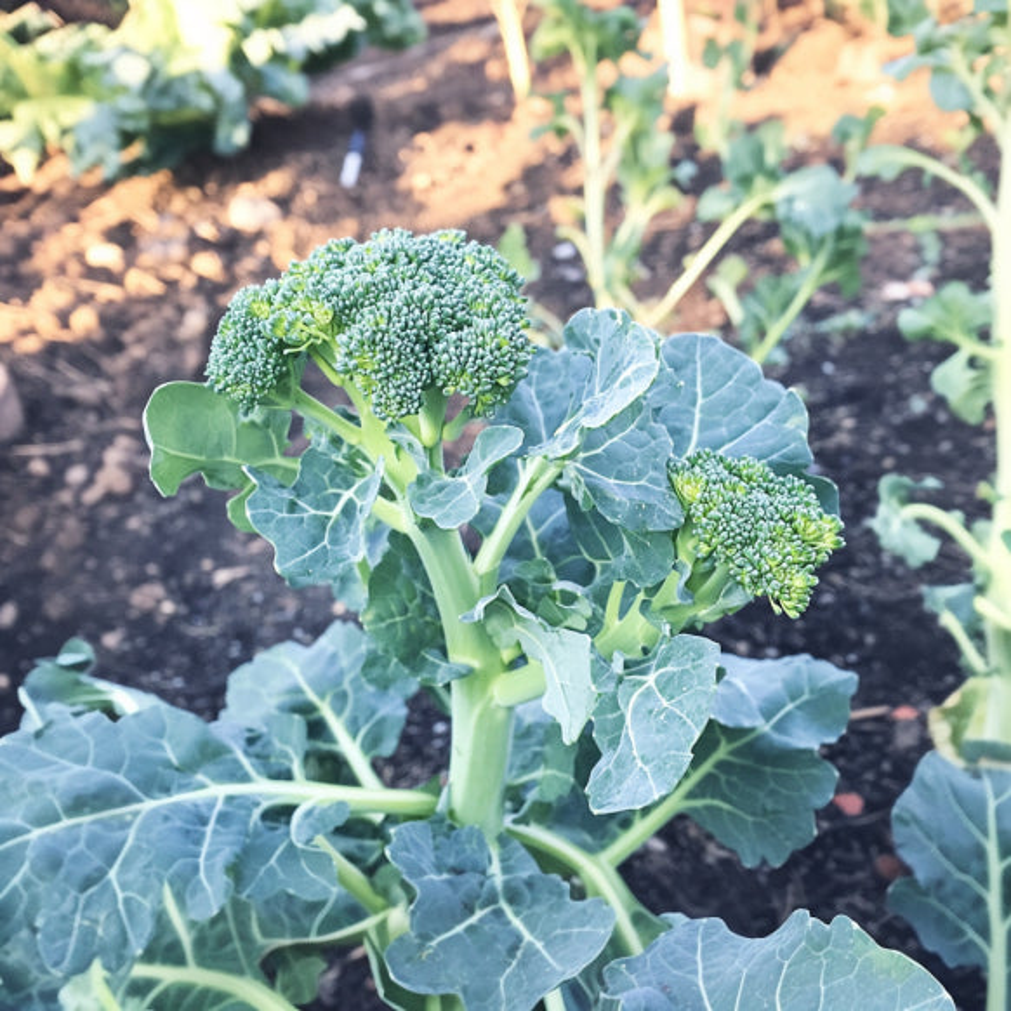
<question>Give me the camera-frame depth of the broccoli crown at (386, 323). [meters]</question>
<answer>around 0.547 m</answer>
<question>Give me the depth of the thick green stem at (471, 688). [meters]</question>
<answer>around 0.625 m</answer>
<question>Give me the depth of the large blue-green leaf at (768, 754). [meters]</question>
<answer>around 0.680 m</answer>
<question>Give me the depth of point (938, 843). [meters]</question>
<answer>around 0.692 m</answer>
